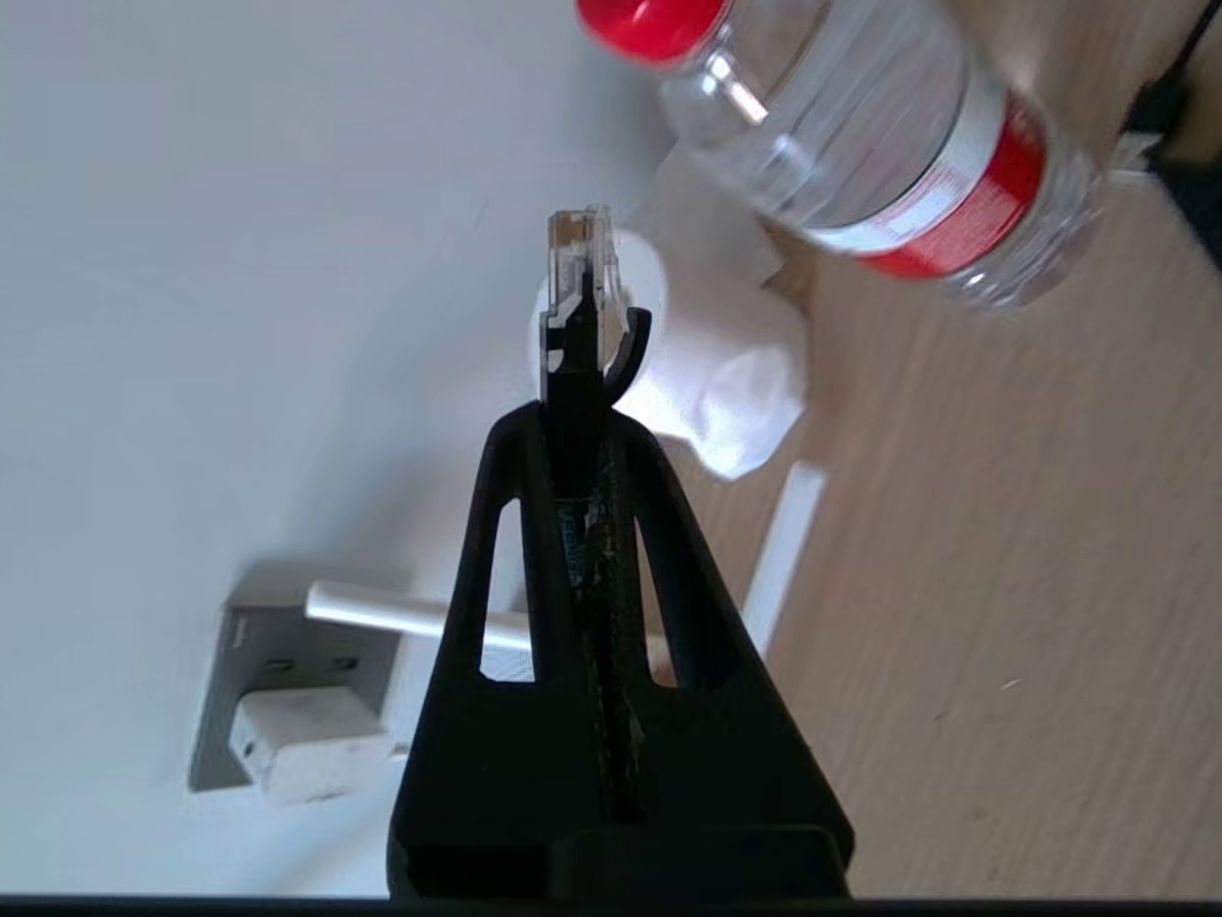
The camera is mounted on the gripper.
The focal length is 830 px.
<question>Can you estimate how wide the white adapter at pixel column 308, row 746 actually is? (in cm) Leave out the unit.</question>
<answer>5.2</answer>
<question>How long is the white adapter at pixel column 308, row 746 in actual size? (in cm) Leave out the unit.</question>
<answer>7.5</answer>
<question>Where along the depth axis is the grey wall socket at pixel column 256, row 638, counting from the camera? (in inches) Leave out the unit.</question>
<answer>15.1</answer>
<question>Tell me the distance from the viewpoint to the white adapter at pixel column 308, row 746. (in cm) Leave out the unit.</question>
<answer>36.1</answer>
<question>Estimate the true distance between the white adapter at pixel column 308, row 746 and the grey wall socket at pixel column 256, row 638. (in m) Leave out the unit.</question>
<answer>0.057</answer>
